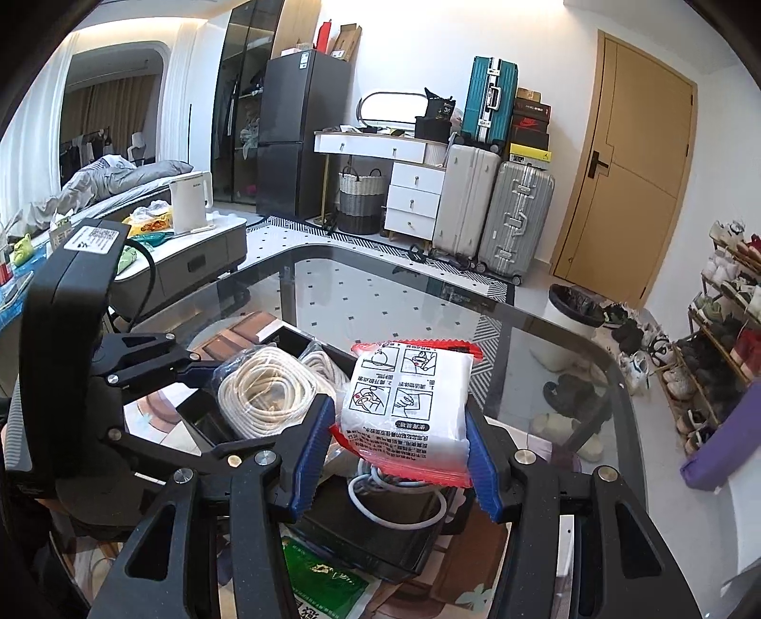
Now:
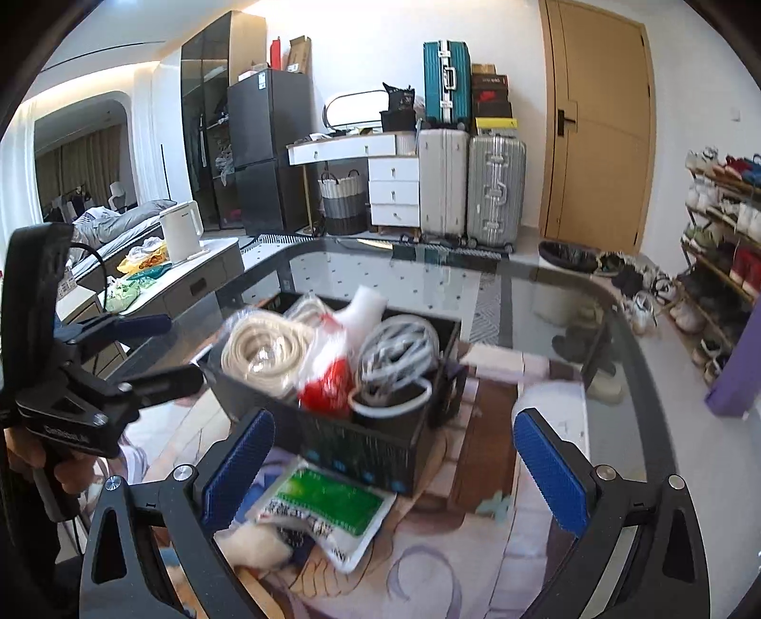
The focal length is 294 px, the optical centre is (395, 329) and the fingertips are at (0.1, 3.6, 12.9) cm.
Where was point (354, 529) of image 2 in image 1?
[337, 615]
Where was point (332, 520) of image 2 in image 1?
[316, 605]
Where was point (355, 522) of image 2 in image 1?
[339, 607]
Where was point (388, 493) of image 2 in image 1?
[373, 578]
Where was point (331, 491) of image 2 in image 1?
[316, 571]
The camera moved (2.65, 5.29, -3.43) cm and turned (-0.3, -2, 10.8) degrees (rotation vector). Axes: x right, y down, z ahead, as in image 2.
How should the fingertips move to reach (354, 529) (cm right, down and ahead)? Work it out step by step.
Match in image 1: (337, 615)
Lens distortion: too large to triangulate
Depth by eye ≈ 14.5 cm
Right of the camera ≈ -2.4 cm
Down from the camera ≈ 12.0 cm
Offset = (right, down, depth) − fingertips = (-2.4, 12.0, 14.5) − (0.1, 3.6, 12.9) = (-2.5, 8.4, 1.6) cm
Between the fingers? no
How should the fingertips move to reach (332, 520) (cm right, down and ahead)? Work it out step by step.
Match in image 1: (316, 605)
Lens distortion: too large to triangulate
Depth by eye ≈ 14.8 cm
Right of the camera ≈ -3.8 cm
Down from the camera ≈ 11.6 cm
Offset = (right, down, depth) − fingertips = (-3.8, 11.6, 14.8) − (0.1, 3.6, 12.9) = (-3.9, 8.0, 1.9) cm
Between the fingers? no
